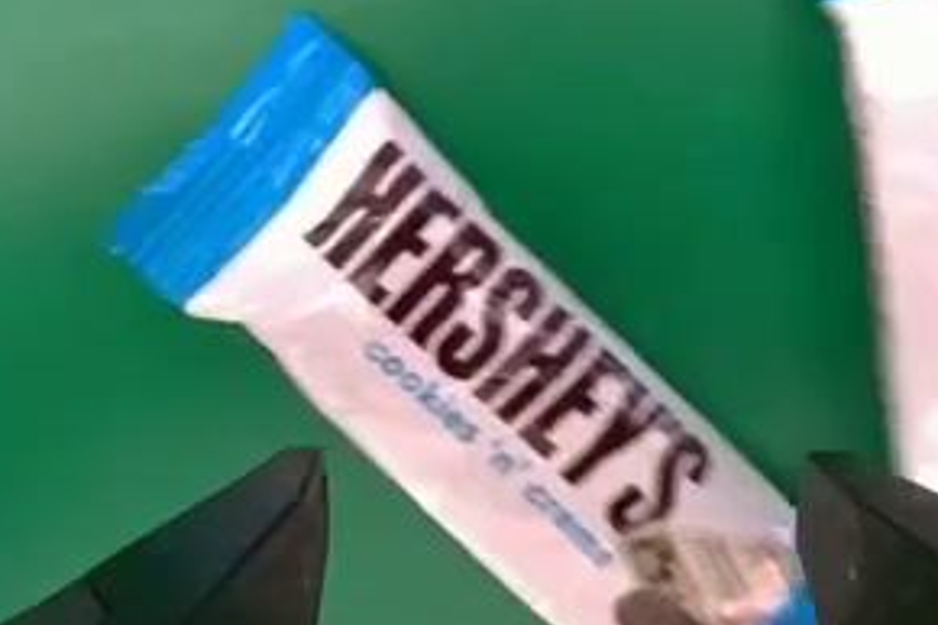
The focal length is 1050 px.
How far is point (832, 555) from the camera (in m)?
0.096
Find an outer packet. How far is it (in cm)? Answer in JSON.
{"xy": [315, 238], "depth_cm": 11.2}
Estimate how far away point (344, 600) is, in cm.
13.5
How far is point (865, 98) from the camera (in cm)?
10.7
